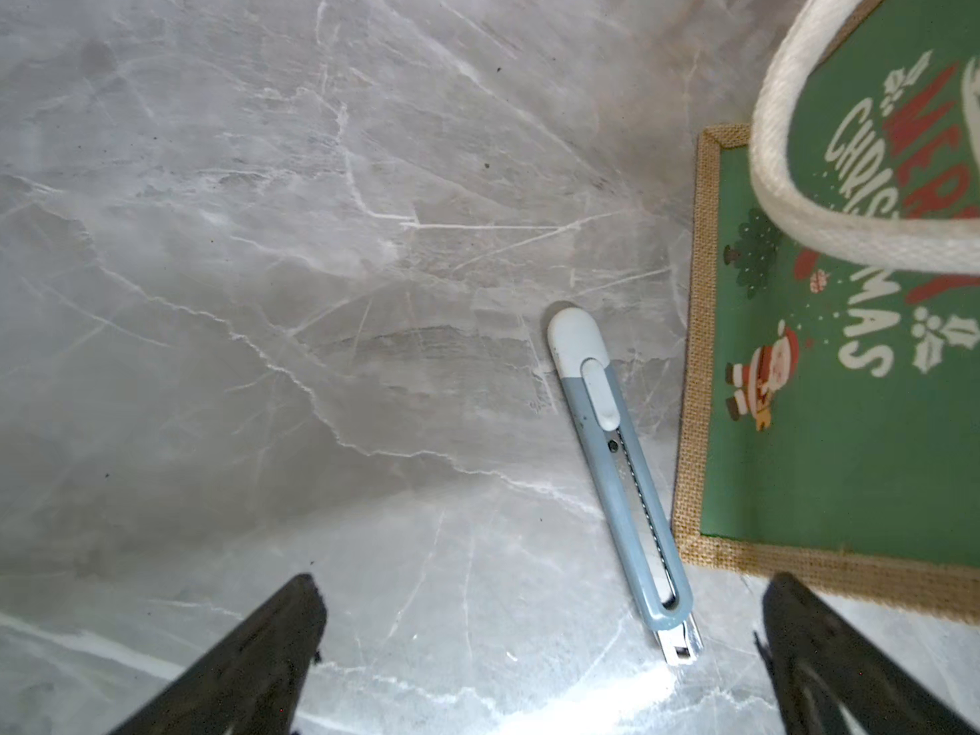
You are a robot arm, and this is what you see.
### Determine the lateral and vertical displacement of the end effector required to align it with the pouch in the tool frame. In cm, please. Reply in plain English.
To aim the arm at the pouch, jog it 12.2 cm right and 1.3 cm up.

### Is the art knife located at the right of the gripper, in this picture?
Yes.

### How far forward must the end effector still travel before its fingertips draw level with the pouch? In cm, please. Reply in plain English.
The gripper's remaining advance to be level with the pouch is 5.1 cm.

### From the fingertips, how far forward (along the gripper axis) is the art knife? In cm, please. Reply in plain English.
Moving straight along its axis, the tool tip reaches the level of the art knife after 10.8 cm.

